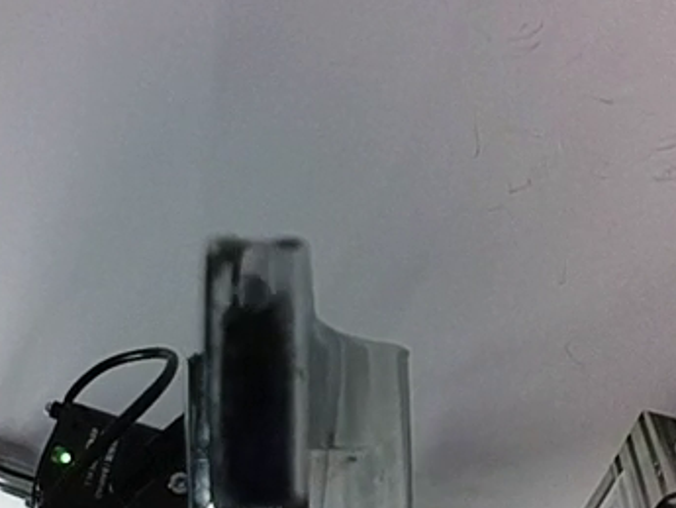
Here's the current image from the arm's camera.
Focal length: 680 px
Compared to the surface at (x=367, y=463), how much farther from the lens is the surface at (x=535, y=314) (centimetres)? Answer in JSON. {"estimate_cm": 48.6}
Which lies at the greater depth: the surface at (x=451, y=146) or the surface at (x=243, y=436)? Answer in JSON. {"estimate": "surface at (x=451, y=146)"}
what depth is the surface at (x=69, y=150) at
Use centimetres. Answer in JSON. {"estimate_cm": 55.4}
